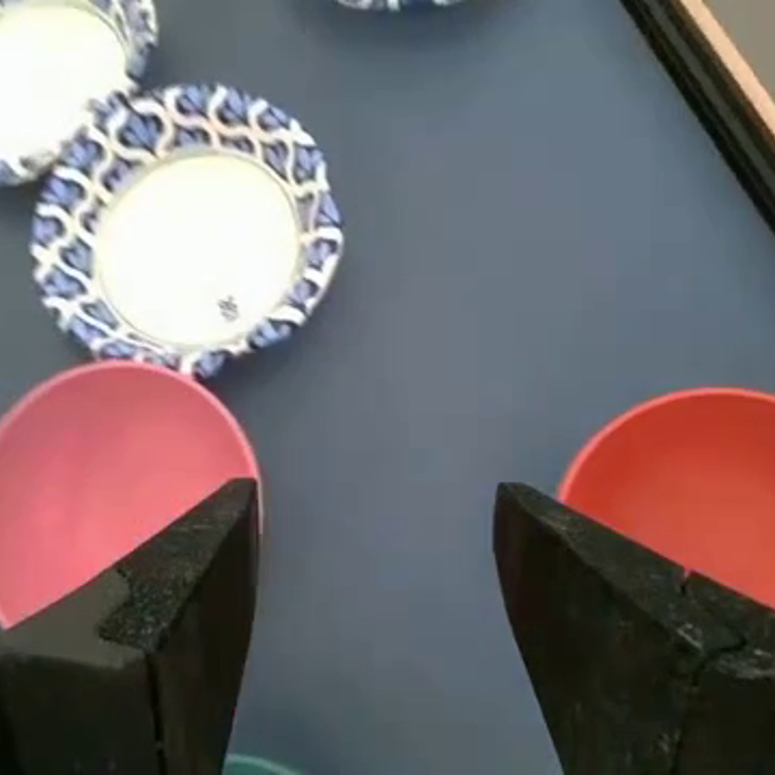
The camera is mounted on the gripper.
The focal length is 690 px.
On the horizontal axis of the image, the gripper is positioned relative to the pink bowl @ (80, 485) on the right.
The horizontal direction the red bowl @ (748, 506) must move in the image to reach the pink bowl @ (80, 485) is left.
